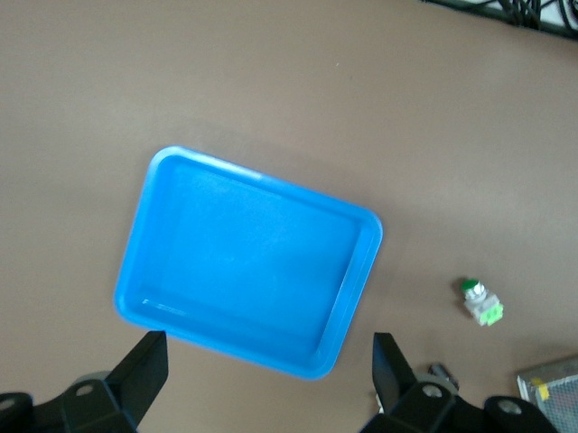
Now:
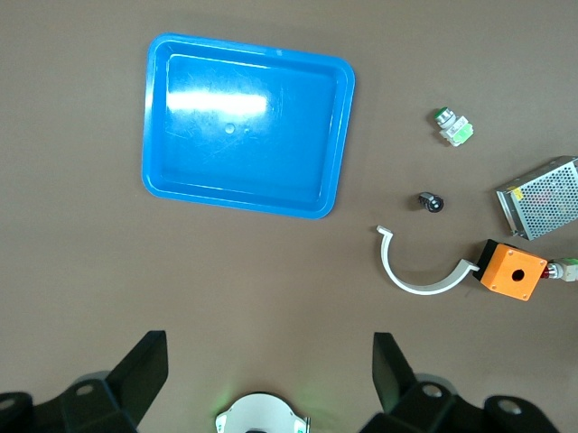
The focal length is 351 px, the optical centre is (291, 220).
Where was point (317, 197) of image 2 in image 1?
[314, 350]
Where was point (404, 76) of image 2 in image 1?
[435, 236]
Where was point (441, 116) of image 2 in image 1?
[470, 291]
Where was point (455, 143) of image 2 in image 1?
[481, 323]
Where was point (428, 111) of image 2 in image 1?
[455, 277]
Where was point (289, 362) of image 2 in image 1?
out of view
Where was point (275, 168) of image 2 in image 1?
[272, 309]
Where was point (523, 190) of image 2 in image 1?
[550, 389]
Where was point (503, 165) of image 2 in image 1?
[529, 349]
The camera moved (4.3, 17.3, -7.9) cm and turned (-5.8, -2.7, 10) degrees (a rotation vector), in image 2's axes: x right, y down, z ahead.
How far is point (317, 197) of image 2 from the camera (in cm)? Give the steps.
Same point in image 1: (314, 350)
Lens distortion: small
With the camera's turn undone = (314, 350) rotated by (5.8, 2.7, -10) degrees = (348, 305)
Shift in y = 305 − 197 = 108 px
Pixels from centre = 305 − 220 = 85 px
Depth = (focal length × move down − pixels from centre × move ahead) / shift = (351 × 17.3 − 85 × (-7.9)) / 108 = (6072.3 − (-671.5)) / 108 = 6743.8 / 108 = 62.4 cm
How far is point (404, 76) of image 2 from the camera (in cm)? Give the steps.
Same point in image 1: (435, 236)
Lens distortion: small
With the camera's turn undone = (435, 236) rotated by (5.8, 2.7, -10) degrees = (453, 173)
Shift in y = 173 − 76 = 97 px
Pixels from centre = 173 − 220 = -47 px
Depth = (focal length × move down − pixels from centre × move ahead) / shift = (351 × 17.3 − (-47) × (-7.9)) / 97 = (6072.3 − 371.3) / 97 = 5701 / 97 = 58.8 cm
